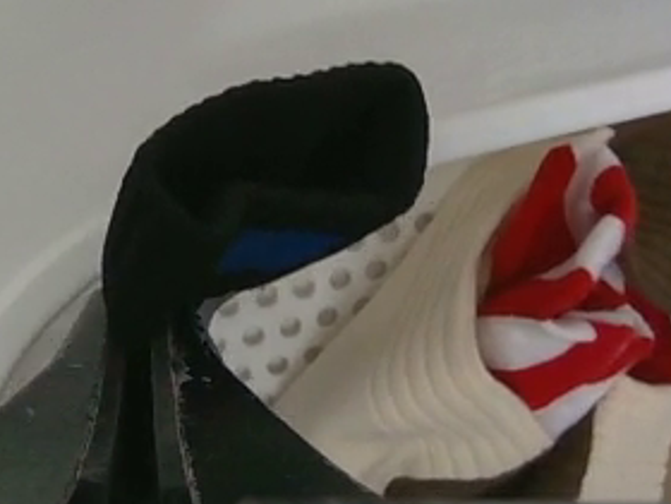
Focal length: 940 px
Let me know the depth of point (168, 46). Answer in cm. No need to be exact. Measured from the camera, point (168, 46) is 26 cm away.
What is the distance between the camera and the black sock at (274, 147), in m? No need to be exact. The distance from the camera to the black sock at (274, 147) is 0.14 m.
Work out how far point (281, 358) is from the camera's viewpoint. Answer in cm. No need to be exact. Point (281, 358) has a depth from the camera of 28 cm.
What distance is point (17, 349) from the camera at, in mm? The depth of point (17, 349) is 175 mm.
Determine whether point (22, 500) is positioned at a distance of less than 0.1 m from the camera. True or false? True
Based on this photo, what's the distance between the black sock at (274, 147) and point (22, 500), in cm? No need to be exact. The actual distance between the black sock at (274, 147) and point (22, 500) is close to 8 cm.
